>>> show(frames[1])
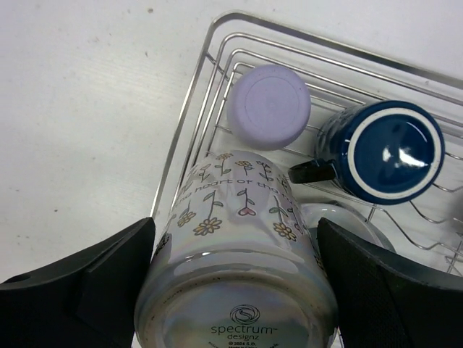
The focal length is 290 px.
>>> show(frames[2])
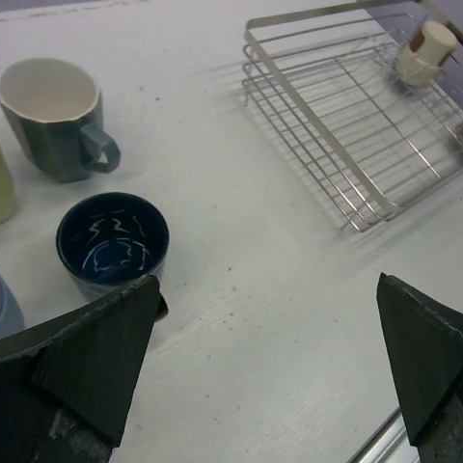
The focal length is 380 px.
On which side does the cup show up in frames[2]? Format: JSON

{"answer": "left"}

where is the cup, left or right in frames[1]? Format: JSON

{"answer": "right"}

